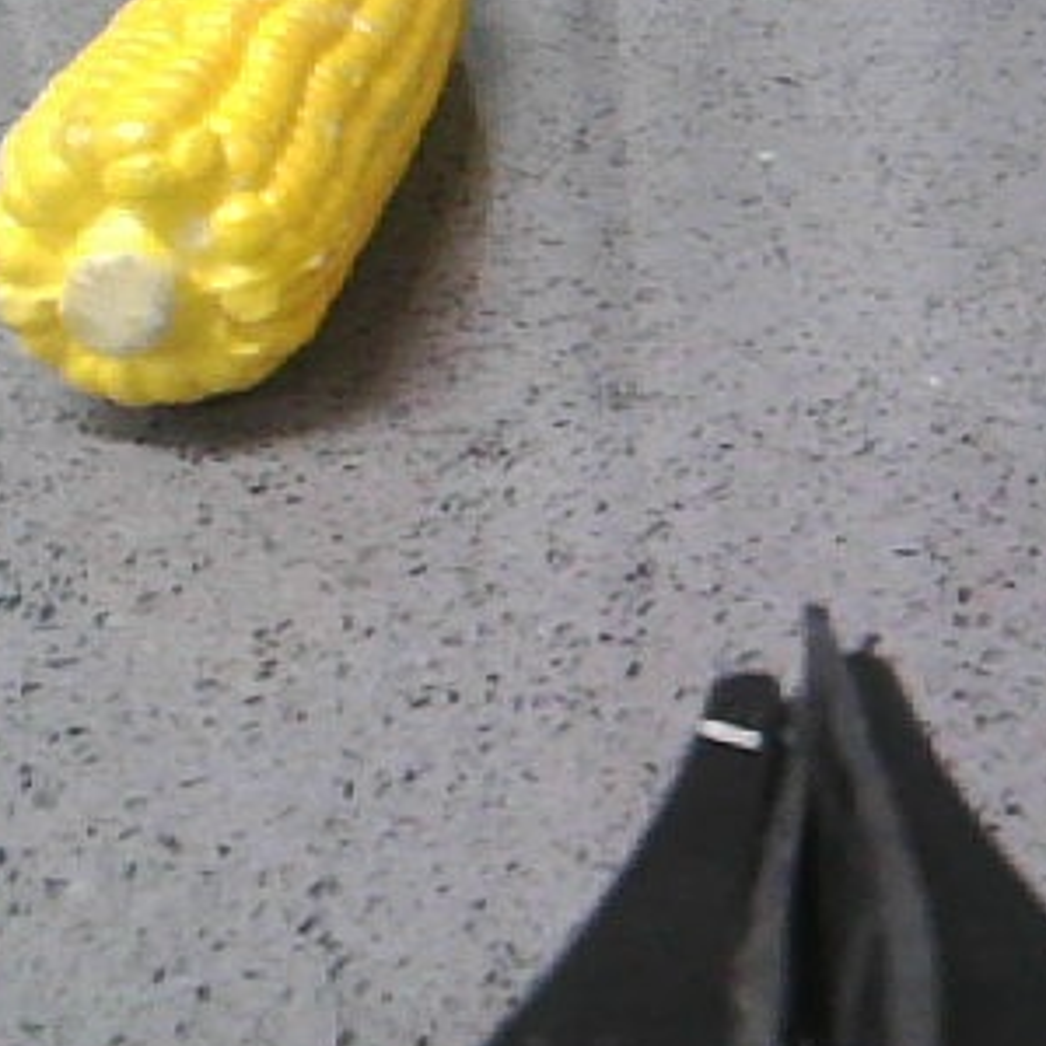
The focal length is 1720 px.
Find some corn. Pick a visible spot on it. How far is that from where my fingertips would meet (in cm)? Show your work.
Where the fingertips would meet: pixel (824, 799), depth ≈ 11.7 cm
Corn: pixel (236, 124), depth ≈ 23.4 cm
Ahead = object depth - fingertip depth = 23.4 - 11.7 = 11.7 cm
Right of the fingertips ≈ -7.7 cm
Down from the fingertips ≈ -5.9 cm
Distance = √(ahead² + right² + down²) = √(11.7² + (-7.7)² + (-5.9)²) = 15.2 cm
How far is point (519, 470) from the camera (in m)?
0.241
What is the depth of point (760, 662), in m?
0.209
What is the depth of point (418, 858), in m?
0.185
